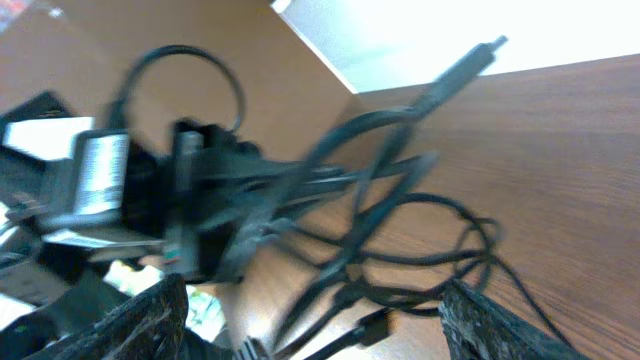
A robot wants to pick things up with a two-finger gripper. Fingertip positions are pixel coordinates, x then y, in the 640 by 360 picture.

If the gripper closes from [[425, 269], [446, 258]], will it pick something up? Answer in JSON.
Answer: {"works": false, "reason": "too_narrow"}

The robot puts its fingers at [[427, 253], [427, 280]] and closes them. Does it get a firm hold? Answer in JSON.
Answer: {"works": true}

